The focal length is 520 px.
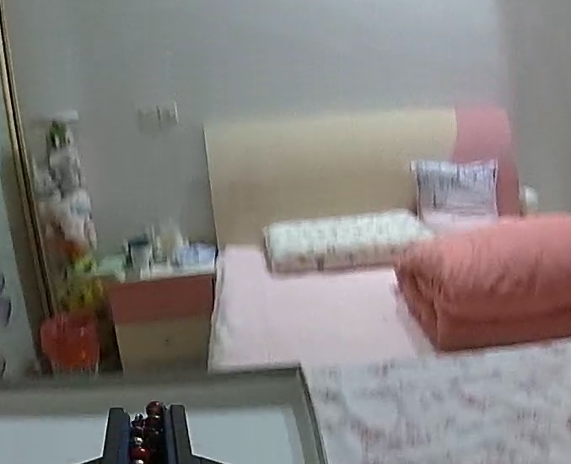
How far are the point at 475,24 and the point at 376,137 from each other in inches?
32.46

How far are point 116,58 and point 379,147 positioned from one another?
4.101 feet

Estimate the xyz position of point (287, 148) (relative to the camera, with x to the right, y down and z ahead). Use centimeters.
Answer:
(1.6, -36.8, 228.9)

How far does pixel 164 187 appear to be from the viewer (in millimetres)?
2336

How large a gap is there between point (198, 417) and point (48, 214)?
193.7 centimetres

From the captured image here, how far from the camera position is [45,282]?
2.302m

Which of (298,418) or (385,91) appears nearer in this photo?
(298,418)

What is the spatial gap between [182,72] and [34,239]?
1056 millimetres

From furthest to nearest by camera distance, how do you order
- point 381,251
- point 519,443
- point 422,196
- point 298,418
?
point 422,196 → point 381,251 → point 298,418 → point 519,443

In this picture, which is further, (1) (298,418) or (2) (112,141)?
(2) (112,141)

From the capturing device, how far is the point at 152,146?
7.548 ft

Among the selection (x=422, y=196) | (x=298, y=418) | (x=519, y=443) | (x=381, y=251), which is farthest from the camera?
(x=422, y=196)

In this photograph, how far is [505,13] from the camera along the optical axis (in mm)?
2330

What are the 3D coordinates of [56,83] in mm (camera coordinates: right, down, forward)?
(-1030, -724, 2212)

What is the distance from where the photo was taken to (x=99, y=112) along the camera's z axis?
225.6 centimetres

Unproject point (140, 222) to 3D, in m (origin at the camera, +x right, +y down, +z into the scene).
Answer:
(-0.667, -0.049, 2.349)

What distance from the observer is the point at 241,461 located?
383mm

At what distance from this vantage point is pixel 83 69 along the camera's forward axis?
2217mm

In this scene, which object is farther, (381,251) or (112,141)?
(112,141)

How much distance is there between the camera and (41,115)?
222.5cm

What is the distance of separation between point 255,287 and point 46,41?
5.028 feet

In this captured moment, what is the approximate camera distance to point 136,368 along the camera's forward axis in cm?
209.8

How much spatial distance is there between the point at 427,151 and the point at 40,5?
1921 millimetres
